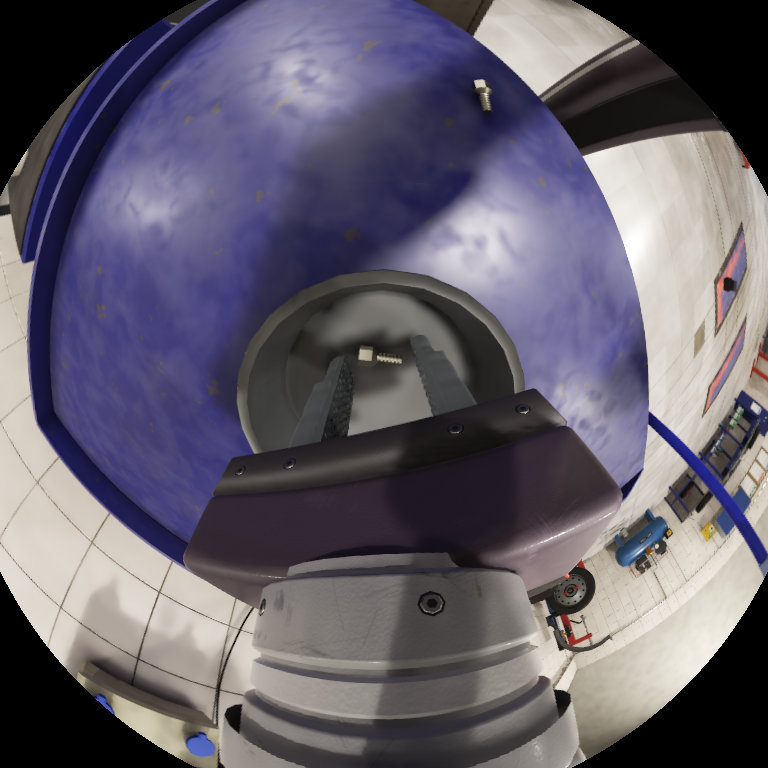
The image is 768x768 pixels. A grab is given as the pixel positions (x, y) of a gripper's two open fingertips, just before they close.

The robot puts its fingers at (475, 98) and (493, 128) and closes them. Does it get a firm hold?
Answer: No

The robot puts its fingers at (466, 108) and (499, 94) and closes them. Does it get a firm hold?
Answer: Yes

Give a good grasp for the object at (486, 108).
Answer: [[451, 83], [507, 113]]

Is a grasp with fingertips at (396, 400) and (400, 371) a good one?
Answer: No

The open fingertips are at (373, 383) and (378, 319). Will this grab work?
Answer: Yes

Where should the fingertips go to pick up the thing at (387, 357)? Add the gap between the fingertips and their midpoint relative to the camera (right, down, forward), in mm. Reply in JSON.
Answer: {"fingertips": [[377, 374], [382, 331]], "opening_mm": 35, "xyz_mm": [-3, -22, 189]}

